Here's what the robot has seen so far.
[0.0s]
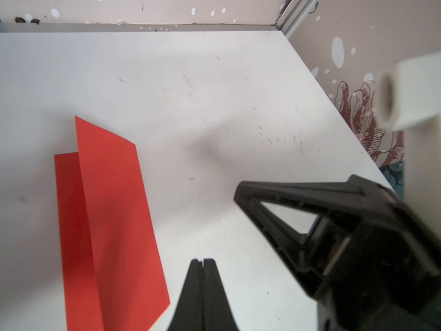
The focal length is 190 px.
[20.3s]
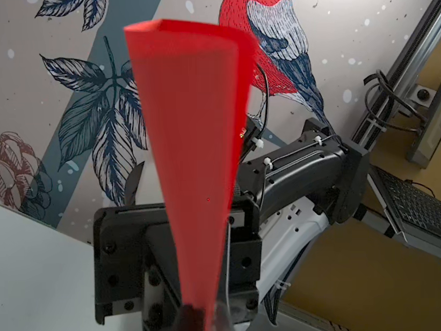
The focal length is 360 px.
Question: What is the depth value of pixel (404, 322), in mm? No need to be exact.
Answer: 1091

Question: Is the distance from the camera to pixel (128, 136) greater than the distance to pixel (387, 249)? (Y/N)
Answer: N

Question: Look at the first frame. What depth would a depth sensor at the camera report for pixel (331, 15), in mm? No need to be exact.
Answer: 461

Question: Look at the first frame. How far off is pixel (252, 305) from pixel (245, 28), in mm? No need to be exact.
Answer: 489

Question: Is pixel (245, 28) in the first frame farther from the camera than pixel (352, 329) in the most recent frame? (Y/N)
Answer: N

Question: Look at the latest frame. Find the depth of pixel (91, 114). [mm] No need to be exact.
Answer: 735

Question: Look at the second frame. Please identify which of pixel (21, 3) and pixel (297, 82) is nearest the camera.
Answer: pixel (21, 3)

